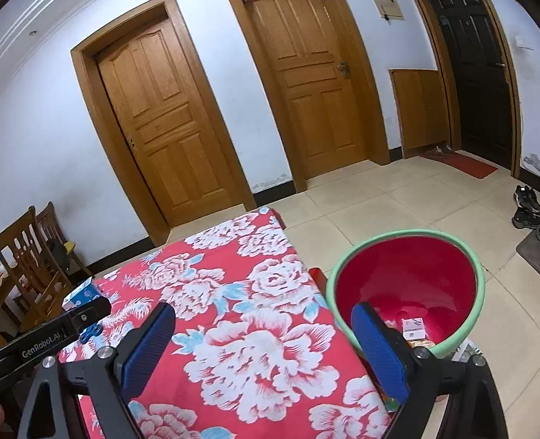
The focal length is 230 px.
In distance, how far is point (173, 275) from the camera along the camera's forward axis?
43.5 centimetres

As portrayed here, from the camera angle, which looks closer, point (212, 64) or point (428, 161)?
point (212, 64)

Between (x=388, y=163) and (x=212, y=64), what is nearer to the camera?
(x=212, y=64)

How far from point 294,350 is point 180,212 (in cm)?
208.3

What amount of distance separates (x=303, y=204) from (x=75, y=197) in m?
2.02

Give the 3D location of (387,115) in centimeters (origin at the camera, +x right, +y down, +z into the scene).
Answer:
(107.9, -97.7, 178.4)

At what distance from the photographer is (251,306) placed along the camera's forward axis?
30.3cm

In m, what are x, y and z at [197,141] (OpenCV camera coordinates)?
(-0.608, -0.672, 1.833)

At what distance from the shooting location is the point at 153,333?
8.2cm

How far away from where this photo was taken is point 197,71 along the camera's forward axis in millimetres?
1393

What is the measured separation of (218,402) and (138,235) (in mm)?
2023

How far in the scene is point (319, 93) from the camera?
1840 mm

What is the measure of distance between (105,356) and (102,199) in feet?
6.96

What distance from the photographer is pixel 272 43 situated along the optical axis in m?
1.56

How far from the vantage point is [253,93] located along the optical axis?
1.55 m

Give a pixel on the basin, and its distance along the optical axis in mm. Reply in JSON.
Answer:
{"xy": [409, 287], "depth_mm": 412}

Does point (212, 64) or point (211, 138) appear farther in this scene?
point (211, 138)

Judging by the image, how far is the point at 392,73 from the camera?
157.0 centimetres
